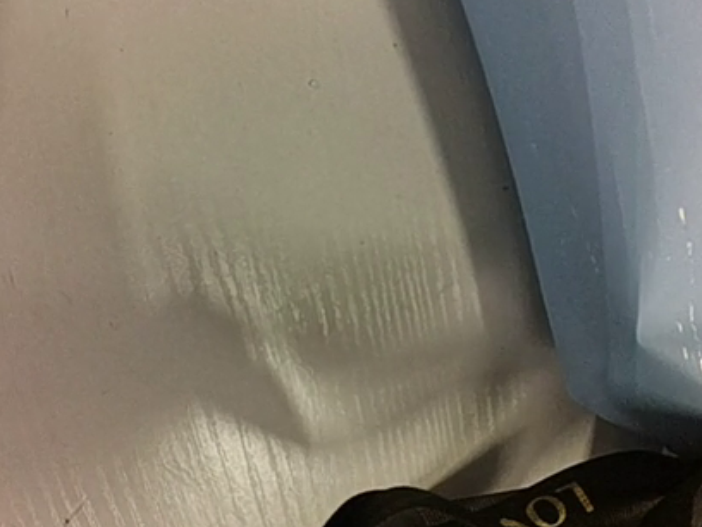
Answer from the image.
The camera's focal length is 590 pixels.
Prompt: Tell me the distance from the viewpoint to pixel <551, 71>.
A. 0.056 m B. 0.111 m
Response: B

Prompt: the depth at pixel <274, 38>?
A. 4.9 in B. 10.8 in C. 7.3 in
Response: A

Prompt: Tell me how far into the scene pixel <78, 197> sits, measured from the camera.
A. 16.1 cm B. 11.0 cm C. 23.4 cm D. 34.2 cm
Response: B

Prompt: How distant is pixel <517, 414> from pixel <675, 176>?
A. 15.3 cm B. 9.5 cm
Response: B

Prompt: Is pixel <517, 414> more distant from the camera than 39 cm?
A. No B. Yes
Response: A

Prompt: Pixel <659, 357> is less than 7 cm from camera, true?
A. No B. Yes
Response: A

